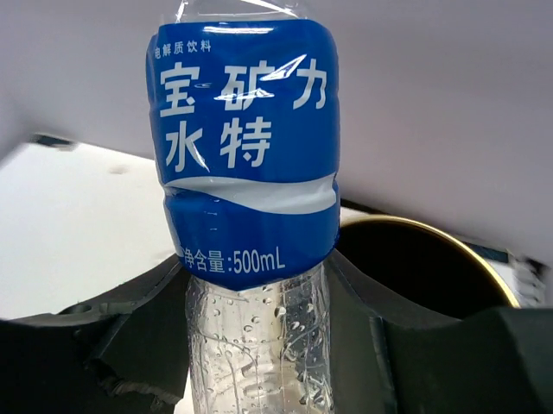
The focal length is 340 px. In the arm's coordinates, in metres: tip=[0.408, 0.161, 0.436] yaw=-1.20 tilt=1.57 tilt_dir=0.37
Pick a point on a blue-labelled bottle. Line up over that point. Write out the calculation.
Blue-labelled bottle: pixel (243, 71)
Going straight down, the gripper lands at: (262, 249)
Error right in the image ≈ -0.002 m
Error up in the image ≈ 0.003 m
Image right, in the arm's axes = (cos(yaw), sin(yaw)) = (cos(-1.20), sin(-1.20)) = (0.362, -0.932)
Image up, in the arm's axes = (-sin(yaw), cos(yaw)) = (0.932, 0.362)
Move = error right · image right + error up · image up = -0.002 · (0.362, -0.932) + 0.003 · (0.932, 0.362) = (0.002, 0.003) m
Target = tip + move = (0.408, 0.161) + (0.002, 0.003) = (0.410, 0.164) m
Distance to move = √(0.002² + 0.003²) = 0.004 m
Lined up before the move (within 0.02 m)? 0.004 < 0.02, so yes
